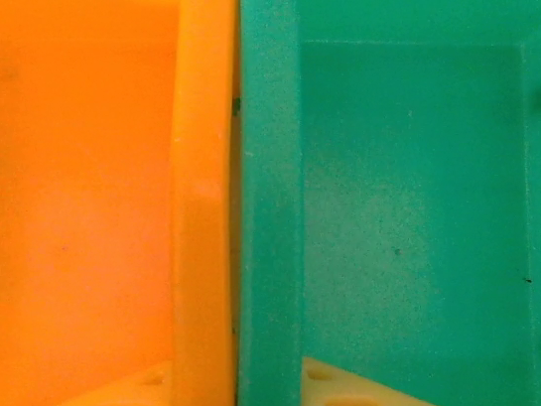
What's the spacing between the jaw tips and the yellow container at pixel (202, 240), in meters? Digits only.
0.044
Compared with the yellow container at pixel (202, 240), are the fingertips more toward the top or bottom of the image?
bottom
